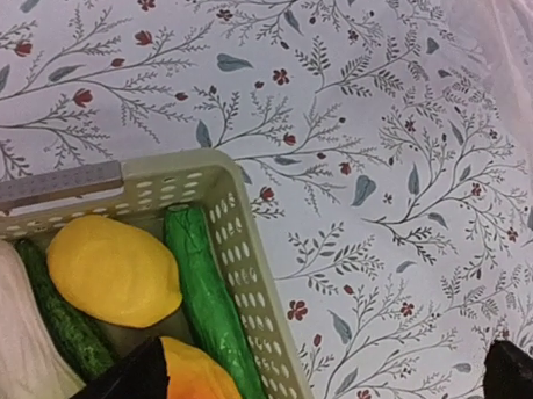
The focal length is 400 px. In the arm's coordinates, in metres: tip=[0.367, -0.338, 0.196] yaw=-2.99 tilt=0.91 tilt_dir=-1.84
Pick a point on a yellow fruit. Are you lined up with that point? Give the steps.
Yellow fruit: pixel (113, 270)
Where the gripper would land if lowered vertically: (209, 330)
Gap right in the image ~ -0.061 m
Gap up in the image ~ 0.030 m
Image right, in the arm's axes = (cos(yaw), sin(yaw)) = (cos(-2.99), sin(-2.99)) = (-0.989, -0.151)
Image up, in the arm's axes = (-sin(yaw), cos(yaw)) = (0.151, -0.989)
Move = gap right * image right + gap up * image up = -0.061 * (-0.989, -0.151) + 0.030 * (0.151, -0.989) = (0.065, -0.020) m
Target = tip + move = (0.367, -0.338) + (0.065, -0.020) = (0.432, -0.358) m
Distance to move = sqrt(0.065**2 + (-0.020)**2) = 0.068 m
Lined up (within 0.02 m)? 0.068 >= 0.02, so no
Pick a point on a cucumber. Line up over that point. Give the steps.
Cucumber: pixel (210, 313)
Where the gripper would land if lowered vertically: (209, 330)
Gap right in the image ~ 0.001 m
Gap up in the image ~ 0.011 m
Image right, in the arm's axes = (cos(yaw), sin(yaw)) = (cos(-2.99), sin(-2.99)) = (-0.989, -0.151)
Image up, in the arm's axes = (-sin(yaw), cos(yaw)) = (0.151, -0.989)
Move = gap right * image right + gap up * image up = 0.001 * (-0.989, -0.151) + 0.011 * (0.151, -0.989) = (0.001, -0.011) m
Target = tip + move = (0.367, -0.338) + (0.001, -0.011) = (0.368, -0.349) m
Distance to move = sqrt(0.001**2 + (-0.011)**2) = 0.011 m
Already lined up (within 0.02 m)? 0.011 < 0.02, so yes
